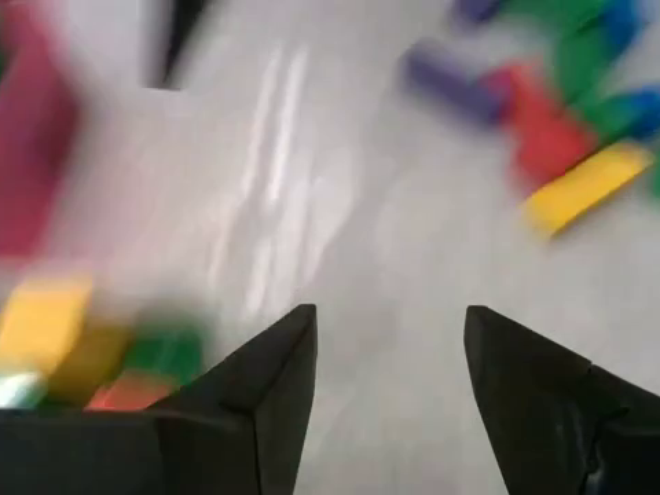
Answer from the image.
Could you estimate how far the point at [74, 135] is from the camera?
30.9 cm

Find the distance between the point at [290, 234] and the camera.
26.9 cm

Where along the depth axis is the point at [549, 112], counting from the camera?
26.8 cm

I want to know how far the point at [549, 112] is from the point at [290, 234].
17.4 cm

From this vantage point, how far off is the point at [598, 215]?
26.9 cm

